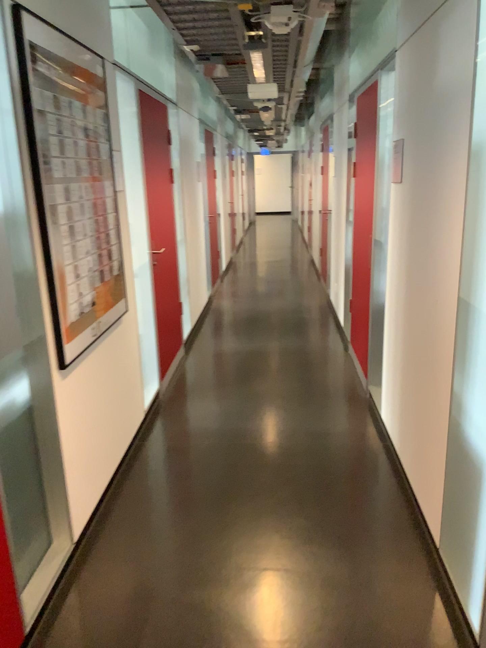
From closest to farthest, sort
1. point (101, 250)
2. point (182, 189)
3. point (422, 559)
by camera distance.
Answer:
point (422, 559) → point (101, 250) → point (182, 189)

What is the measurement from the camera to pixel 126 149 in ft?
10.6

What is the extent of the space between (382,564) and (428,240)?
136 cm

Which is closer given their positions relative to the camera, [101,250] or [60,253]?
[60,253]

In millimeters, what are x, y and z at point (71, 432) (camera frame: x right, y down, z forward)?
(-715, 484, 2250)

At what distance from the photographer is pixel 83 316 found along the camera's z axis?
2352mm

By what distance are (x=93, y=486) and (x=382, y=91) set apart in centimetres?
275

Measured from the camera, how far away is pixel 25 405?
2.02 m

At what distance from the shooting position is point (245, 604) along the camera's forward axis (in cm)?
203

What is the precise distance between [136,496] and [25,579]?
2.79 ft

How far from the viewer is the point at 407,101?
99.6 inches

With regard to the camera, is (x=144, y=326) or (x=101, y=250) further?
(x=144, y=326)

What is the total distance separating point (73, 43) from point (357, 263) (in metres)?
2.56

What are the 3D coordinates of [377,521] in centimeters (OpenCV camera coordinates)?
(62, 94, 249)

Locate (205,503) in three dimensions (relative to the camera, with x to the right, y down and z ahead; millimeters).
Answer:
(-183, 927, 2672)

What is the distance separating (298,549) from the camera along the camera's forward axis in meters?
2.32

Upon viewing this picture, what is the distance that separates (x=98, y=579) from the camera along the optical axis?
2186mm

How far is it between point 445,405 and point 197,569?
120 centimetres

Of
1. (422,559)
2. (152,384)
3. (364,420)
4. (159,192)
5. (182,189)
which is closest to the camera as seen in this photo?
(422,559)

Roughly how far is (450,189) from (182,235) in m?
3.18

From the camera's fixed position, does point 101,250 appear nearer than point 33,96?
No

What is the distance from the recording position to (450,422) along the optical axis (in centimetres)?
199

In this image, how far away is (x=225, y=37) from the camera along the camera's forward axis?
10.9ft
